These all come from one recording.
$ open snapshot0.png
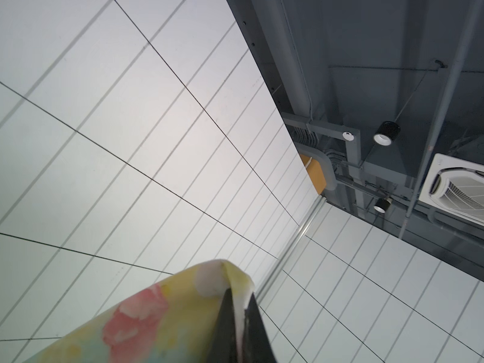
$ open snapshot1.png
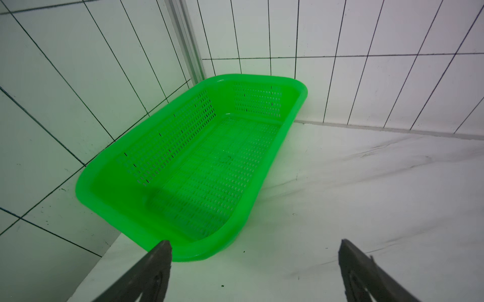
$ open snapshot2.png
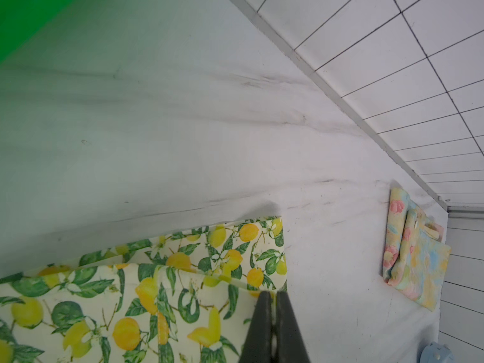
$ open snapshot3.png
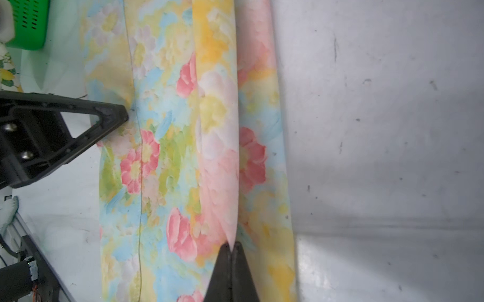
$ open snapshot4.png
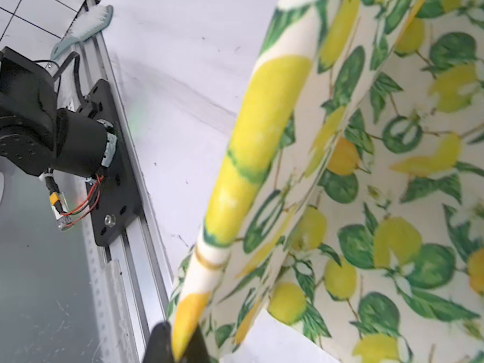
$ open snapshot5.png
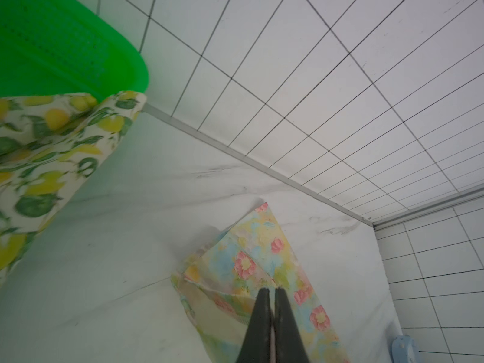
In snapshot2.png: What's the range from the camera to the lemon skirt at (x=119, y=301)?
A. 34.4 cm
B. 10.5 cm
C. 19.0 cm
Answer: C. 19.0 cm
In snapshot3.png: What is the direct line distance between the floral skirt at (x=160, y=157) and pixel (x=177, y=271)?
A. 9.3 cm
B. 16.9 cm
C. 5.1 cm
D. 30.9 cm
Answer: A. 9.3 cm
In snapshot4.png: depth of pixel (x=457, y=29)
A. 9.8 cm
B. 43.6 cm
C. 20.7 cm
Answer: C. 20.7 cm
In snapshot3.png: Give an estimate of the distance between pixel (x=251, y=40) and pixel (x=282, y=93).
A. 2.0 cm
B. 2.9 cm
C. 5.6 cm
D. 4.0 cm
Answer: D. 4.0 cm
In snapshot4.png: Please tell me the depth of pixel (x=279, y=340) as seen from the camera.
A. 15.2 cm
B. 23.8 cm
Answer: B. 23.8 cm
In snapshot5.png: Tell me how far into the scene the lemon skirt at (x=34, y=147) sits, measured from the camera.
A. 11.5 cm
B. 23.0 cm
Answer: B. 23.0 cm
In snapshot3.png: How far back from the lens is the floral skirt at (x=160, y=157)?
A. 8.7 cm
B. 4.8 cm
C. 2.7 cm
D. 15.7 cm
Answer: D. 15.7 cm
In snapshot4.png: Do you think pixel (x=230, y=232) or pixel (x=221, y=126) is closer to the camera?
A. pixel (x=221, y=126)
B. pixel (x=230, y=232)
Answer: B. pixel (x=230, y=232)
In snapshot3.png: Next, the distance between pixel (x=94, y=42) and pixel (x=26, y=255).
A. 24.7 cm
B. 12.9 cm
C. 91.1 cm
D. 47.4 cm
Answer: D. 47.4 cm
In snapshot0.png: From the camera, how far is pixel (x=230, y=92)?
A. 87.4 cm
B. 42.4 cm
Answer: B. 42.4 cm
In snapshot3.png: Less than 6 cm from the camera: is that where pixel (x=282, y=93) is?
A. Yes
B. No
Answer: B. No
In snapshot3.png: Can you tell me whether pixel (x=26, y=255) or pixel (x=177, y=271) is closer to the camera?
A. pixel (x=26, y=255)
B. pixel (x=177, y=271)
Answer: B. pixel (x=177, y=271)
